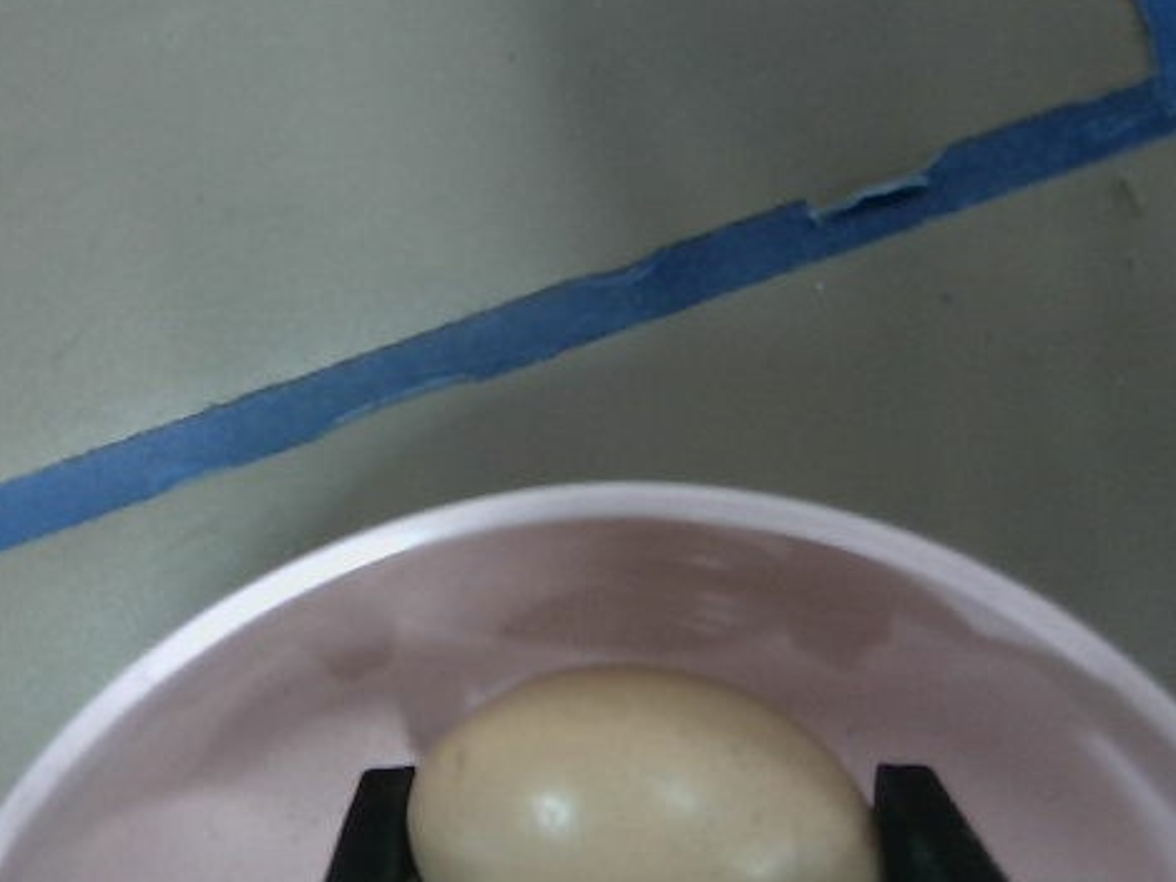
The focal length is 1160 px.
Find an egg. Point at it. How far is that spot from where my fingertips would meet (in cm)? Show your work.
Where the fingertips would meet: at (641, 830), depth ≈ 16.0 cm
Egg: at (642, 843), depth ≈ 13.0 cm
Forward = object depth - fingertip depth = 13.0 - 16.0 = -3.0 cm
Right of the fingertips ≈ -0.2 cm
Down from the fingertips ≈ -1.0 cm
Straight-line distance = √(forward² + right² + down²) = √((-3.0)² + (-0.2)² + (-1.0)²) = 3.2 cm
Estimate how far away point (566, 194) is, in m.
0.178
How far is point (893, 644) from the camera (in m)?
0.175
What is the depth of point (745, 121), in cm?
17.8
